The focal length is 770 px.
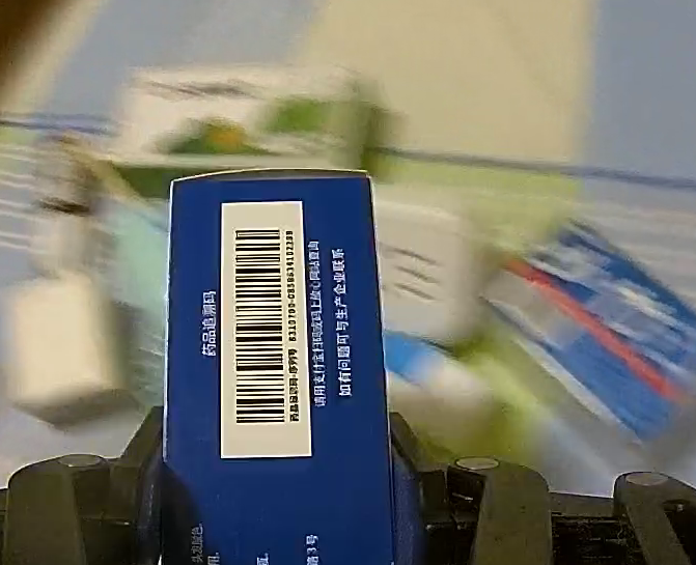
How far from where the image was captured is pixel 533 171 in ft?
1.078

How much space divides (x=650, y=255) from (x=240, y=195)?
21.9cm

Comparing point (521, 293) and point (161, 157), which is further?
point (161, 157)

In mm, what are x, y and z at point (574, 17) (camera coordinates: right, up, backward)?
(117, 133, -369)

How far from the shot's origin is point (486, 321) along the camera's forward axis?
0.930 ft

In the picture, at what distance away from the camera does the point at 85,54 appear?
42.7cm

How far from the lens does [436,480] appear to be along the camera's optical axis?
4.08 inches

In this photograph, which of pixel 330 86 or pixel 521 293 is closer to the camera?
pixel 521 293

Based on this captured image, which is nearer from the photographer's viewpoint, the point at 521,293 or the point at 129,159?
the point at 521,293

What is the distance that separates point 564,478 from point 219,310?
18.2 centimetres

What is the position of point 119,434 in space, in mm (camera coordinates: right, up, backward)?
(-92, -63, -302)

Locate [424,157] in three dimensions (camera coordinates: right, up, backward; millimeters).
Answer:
(35, 56, -343)

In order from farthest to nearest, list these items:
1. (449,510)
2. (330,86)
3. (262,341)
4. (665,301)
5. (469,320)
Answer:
(330,86) > (469,320) > (665,301) > (262,341) > (449,510)

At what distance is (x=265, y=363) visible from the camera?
4.72 inches

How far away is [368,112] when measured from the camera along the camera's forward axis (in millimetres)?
356

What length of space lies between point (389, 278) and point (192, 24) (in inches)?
8.97

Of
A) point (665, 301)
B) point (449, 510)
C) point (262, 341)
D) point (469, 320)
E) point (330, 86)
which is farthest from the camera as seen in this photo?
point (330, 86)

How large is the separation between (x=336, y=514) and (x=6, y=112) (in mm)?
386

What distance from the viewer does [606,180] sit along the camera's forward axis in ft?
1.049

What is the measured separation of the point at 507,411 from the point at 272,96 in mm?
169

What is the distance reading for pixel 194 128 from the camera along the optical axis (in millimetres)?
339

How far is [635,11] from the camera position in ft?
1.194

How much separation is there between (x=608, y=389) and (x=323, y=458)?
15.7cm
